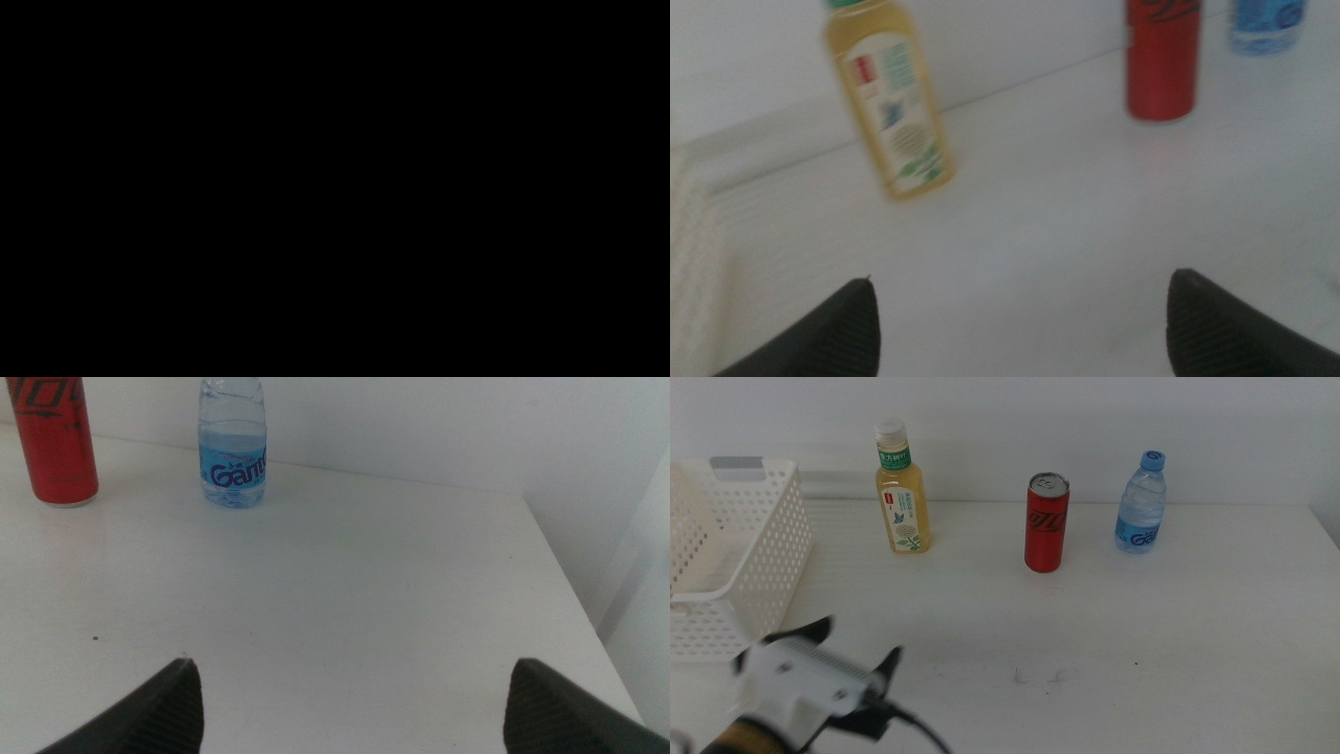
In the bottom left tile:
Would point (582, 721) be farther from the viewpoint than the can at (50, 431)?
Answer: Nope.
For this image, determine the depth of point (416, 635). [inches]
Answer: Around 15.1 inches.
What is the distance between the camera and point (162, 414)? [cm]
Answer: Around 62.3 centimeters.
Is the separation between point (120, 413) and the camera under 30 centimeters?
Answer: Nope.
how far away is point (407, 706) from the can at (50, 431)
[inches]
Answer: Around 14.5 inches.
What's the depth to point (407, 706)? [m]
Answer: Around 0.322 meters.
